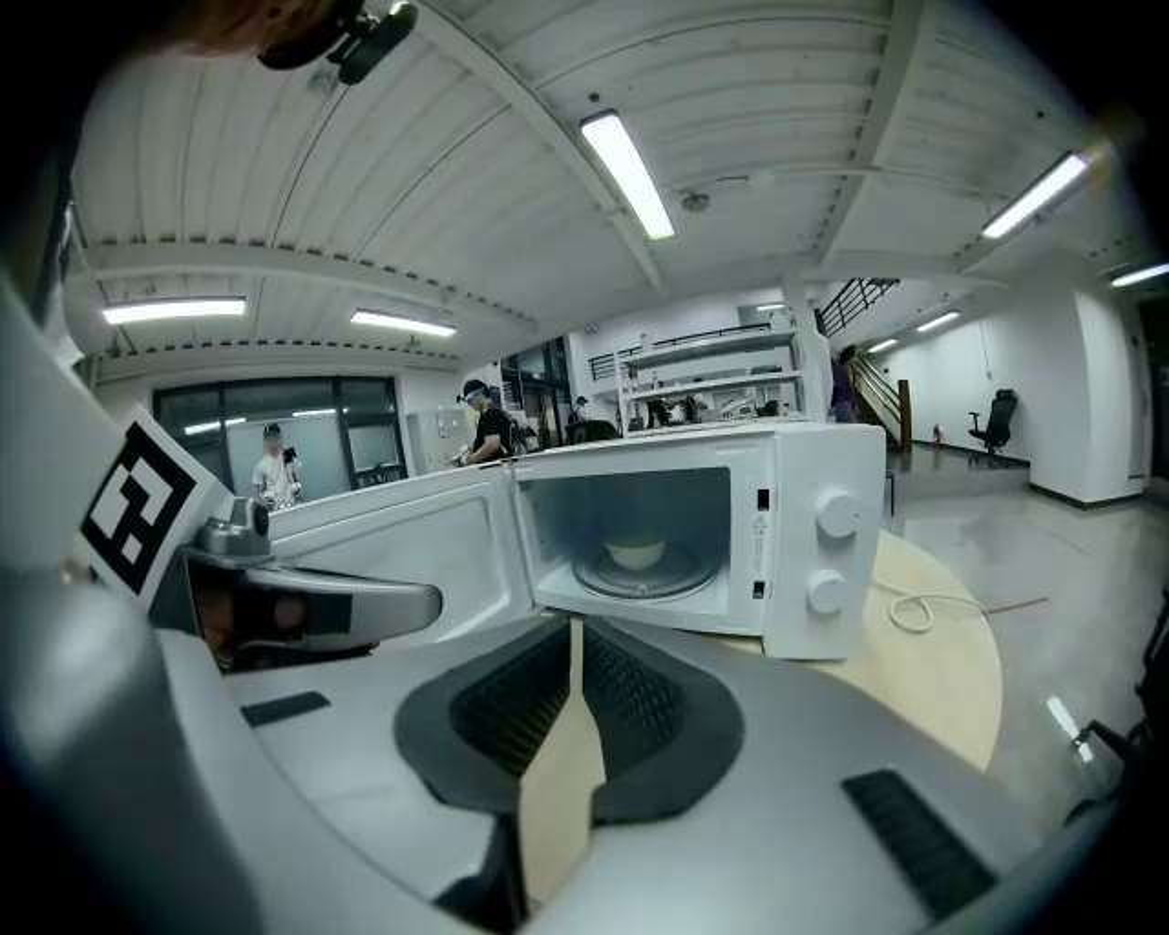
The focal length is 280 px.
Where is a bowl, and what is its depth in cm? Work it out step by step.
Pixel: (631, 554)
Edge pixels: (610, 554), (662, 554)
Size in the image = 662 − 610 = 52 px
Actual size ≈ 8.1 cm
Distance = focal length × actual size ÷ size in the image = 280 × 8.1 ÷ 52 = 43.6 cm
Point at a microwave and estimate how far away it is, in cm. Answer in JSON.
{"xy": [757, 525], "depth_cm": 26.1}
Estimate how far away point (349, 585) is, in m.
0.108
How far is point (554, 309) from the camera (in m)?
3.601
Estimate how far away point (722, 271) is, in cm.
260.3
